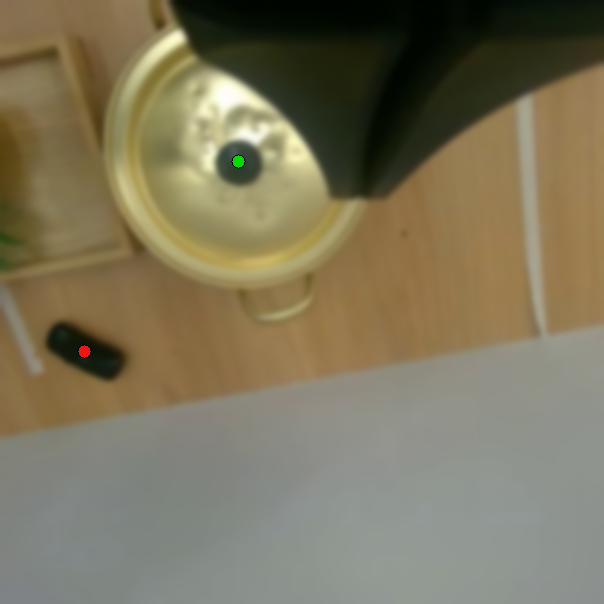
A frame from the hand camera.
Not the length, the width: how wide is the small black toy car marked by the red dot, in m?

around 0.029 m

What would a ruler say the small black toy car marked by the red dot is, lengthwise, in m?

around 0.069 m

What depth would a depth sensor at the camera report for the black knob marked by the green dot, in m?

around 0.292 m

